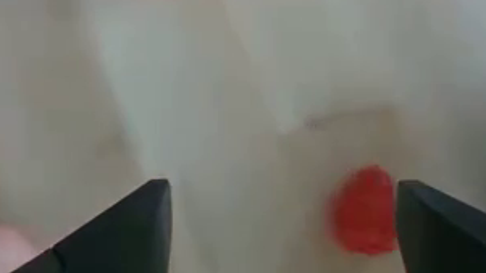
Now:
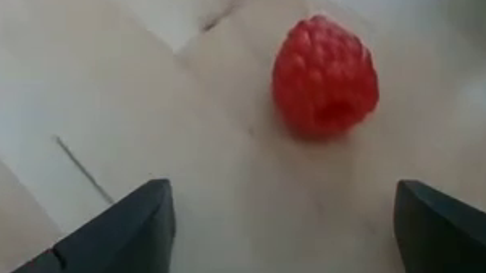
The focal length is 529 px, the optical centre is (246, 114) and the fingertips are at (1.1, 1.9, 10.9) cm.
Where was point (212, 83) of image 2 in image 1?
[296, 169]
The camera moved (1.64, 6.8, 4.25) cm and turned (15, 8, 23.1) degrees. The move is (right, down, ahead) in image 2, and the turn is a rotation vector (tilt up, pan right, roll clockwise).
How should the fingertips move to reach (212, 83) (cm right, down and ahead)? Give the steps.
In image 1: (296, 169)
Lens distortion: small
Without the rotation = (296, 169) rotated by (-15, -8, -23.1) degrees = (272, 301)
Shift in y = 301 − 83 = 218 px
Pixels from centre = 301 − 114 = 187 px
Depth = (focal length × move down − pixels from centre × move ahead) / shift = (529 × 6.8 − 187 × 4.25) / 218 = (3597.2 − 794.75) / 218 = 2802.45 / 218 = 12.9 cm
Right of the camera = (x − centre x) × depth / focal length = (212 − 246) × 12.9 / 529 = -0.8 cm
Down from the camera = (y − centre y) × depth / focal length = (83 − 114) × 12.9 / 529 = -0.8 cm
Offset = (right, down, depth) − fingertips = (-0.8, -0.8, 12.9) − (1.1, 1.9, 10.9) = (-1.9, -2.7, 2.0) cm
If I closed now, would that point be between the fingertips? no
